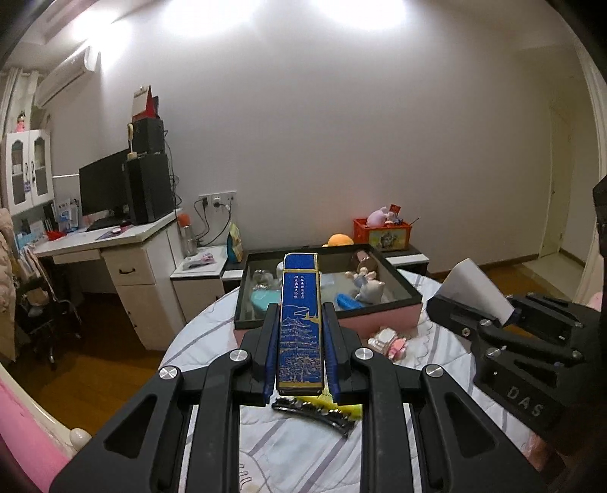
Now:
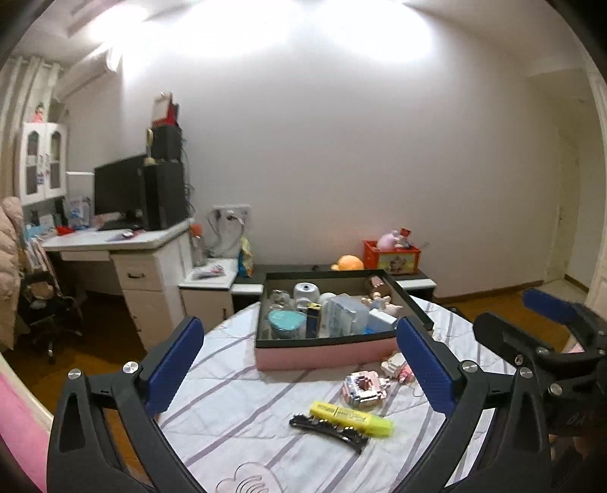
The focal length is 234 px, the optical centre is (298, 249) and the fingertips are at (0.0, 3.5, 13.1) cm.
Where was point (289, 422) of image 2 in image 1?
[272, 406]
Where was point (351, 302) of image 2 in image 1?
[334, 278]
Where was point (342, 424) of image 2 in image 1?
[326, 406]
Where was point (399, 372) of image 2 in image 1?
[387, 349]
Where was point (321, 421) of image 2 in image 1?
[305, 403]
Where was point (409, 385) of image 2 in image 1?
[399, 362]
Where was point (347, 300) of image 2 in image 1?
[330, 276]
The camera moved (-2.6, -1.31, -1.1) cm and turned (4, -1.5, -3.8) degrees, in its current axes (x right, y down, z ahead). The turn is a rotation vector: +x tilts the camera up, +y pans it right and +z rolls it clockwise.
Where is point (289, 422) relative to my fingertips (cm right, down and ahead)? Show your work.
Same point in image 1: (272, 406)
Lens distortion: too large to triangulate
Depth ≈ 21.6 cm
Right of the camera ≈ -1.0 cm
Down from the camera ≈ 20.0 cm
Offset = (right, down, depth) − fingertips = (-1.0, 20.0, 21.6) − (0.0, 3.5, 13.1) = (-1.0, 16.5, 8.5) cm
Is that point where the fingertips would close? no
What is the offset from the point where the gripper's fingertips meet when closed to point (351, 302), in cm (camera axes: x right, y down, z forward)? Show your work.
Same point in image 1: (334, 278)
Lens distortion: too large to triangulate
Depth ≈ 32.8 cm
Right of the camera ≈ 7.8 cm
Down from the camera ≈ 7.6 cm
Offset = (right, down, depth) − fingertips = (7.8, 7.6, 32.8) − (0.0, 3.5, 13.1) = (7.8, 4.1, 19.7) cm
Is that point where the fingertips would close? no
